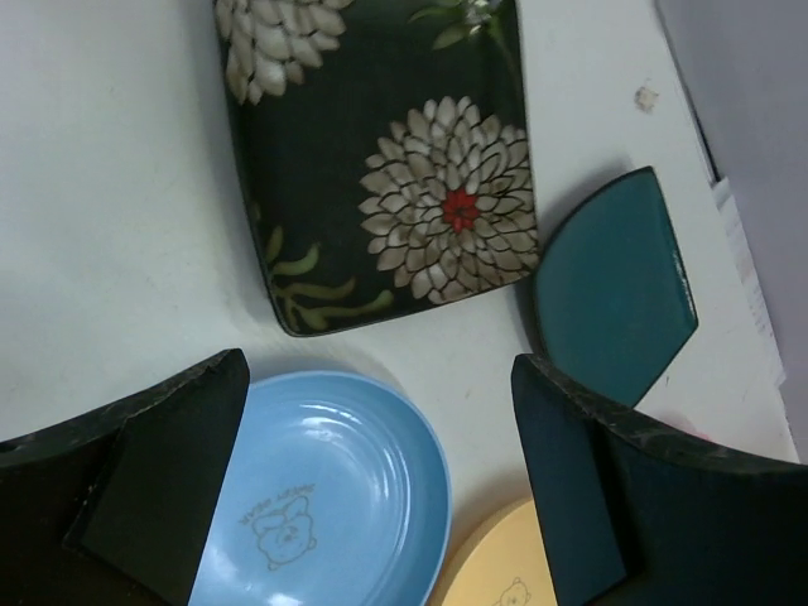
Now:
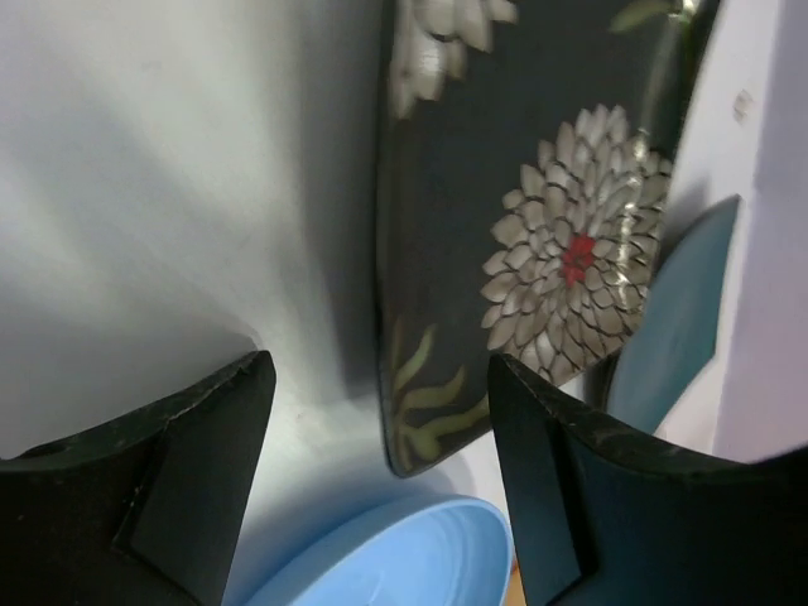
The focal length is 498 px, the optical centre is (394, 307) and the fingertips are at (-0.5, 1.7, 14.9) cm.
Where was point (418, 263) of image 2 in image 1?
[293, 198]
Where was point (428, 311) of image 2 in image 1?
[310, 231]
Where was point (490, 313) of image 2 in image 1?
[375, 243]
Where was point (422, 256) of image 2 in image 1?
[295, 193]
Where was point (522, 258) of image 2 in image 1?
[397, 204]
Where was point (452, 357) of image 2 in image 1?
[342, 270]
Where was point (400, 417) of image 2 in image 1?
[287, 294]
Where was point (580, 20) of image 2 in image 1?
[401, 45]
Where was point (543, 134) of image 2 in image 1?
[393, 117]
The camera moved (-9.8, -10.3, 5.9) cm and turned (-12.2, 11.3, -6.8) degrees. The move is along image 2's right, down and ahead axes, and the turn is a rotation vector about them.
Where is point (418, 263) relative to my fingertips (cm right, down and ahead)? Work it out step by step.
Match in image 1: (293, 198)
Lens distortion: small
With the camera's turn undone = (293, 198) rotated by (12.2, -11.3, 6.8) degrees = (195, 49)
Disparity in x = 195 - 418 = -223 px
Pixels from centre = 195 - 394 = -199 px
Depth = (focal length · move right - pixels from centre · move ahead) / disparity = (498 · (-9.8) - (-199) · 5.9) / (-223) = (-4880.4 - (-1174.1)) / (-223) = -3706.3 / (-223) = 16.6 cm
Right of the camera = (x - centre x) · depth / focal length = (418 - 394) · 16.6 / 498 = 0.8 cm
Down from the camera = (y - centre y) · depth / focal length = (263 - 307) · 16.6 / 498 = -1.5 cm
Offset = (right, down, depth) - fingertips = (0.8, -1.5, 16.6) - (-0.5, 1.7, 14.9) = (1.3, -3.2, 1.7) cm
If I closed now, would that point be between the fingertips? no
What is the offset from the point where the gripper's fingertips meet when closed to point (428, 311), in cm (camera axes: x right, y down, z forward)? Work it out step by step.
Match in image 1: (310, 231)
Lens distortion: small
With the camera's turn undone = (310, 231) rotated by (12.2, -11.3, 6.8) degrees = (213, 92)
Disparity in y = 92 - 311 = -219 px
Pixels from centre = 92 - 307 = -215 px
Depth = (focal length · move down - pixels from centre · move ahead) / disparity = (498 · (-10.3) - (-215) · 5.9) / (-219) = (-5129.4 - (-1268.5)) / (-219) = -3860.9 / (-219) = 17.6 cm
Right of the camera = (x - centre x) · depth / focal length = (428 - 394) · 17.6 / 498 = 1.2 cm
Down from the camera = (y - centre y) · depth / focal length = (311 - 307) · 17.6 / 498 = 0.1 cm
Offset = (right, down, depth) - fingertips = (1.2, 0.1, 17.6) - (-0.5, 1.7, 14.9) = (1.7, -1.6, 2.7) cm
If I closed now, would that point be between the fingertips? no
